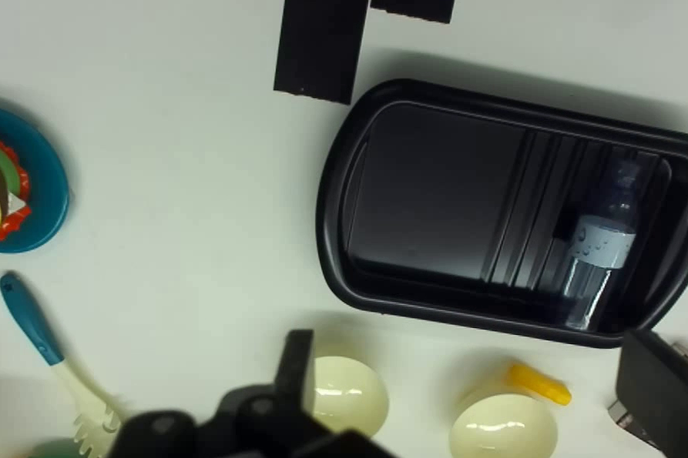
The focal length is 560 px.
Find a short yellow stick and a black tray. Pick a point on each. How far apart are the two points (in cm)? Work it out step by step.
Short yellow stick: at (538, 383), depth ≈ 43.3 cm
Black tray: at (433, 189), depth ≈ 37.2 cm
Gap across the image ≈ 16.6 cm
Depth gap = 43.3 - 37.2 = 6.1 cm
Total distance = √(gap across the image² + depth gap²) = √(16.6² + 6.1²) = 17.7 cm
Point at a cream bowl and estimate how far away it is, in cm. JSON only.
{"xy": [503, 434], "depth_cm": 43.4}
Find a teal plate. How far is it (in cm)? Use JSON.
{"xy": [52, 185], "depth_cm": 36.5}
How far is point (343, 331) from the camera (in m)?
0.43
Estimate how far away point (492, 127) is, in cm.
35.2
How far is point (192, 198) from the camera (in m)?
0.38
